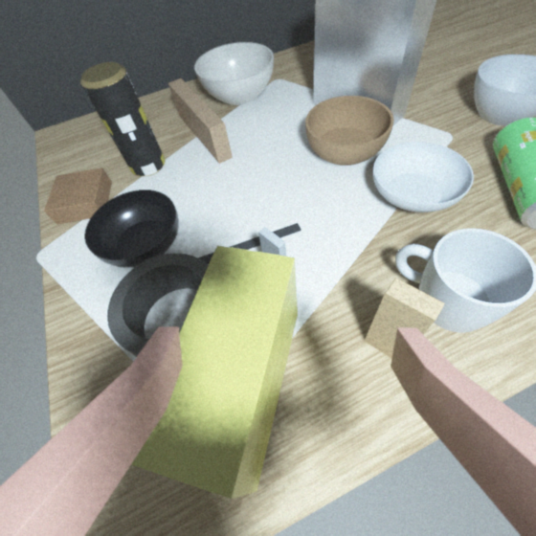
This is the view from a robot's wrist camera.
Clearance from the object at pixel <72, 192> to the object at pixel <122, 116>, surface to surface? Approx. 3 cm
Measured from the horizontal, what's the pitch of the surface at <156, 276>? Approx. 90°
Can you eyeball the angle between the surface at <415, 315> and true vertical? Approx. 1°
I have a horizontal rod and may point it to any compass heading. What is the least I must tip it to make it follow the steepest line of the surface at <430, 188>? Approx. 0°
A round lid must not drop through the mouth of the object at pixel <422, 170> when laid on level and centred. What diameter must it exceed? Approx. 10 cm
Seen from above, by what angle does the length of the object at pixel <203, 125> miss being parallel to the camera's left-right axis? Approx. 59°
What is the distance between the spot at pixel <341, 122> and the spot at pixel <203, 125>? Approx. 20 cm
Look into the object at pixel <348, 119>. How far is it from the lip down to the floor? Approx. 4 cm
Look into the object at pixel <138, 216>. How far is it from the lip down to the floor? Approx. 3 cm
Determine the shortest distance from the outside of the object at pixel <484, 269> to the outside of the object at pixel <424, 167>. Approx. 6 cm
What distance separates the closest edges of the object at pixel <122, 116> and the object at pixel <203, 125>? Approx. 6 cm
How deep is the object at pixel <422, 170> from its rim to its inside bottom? Approx. 3 cm
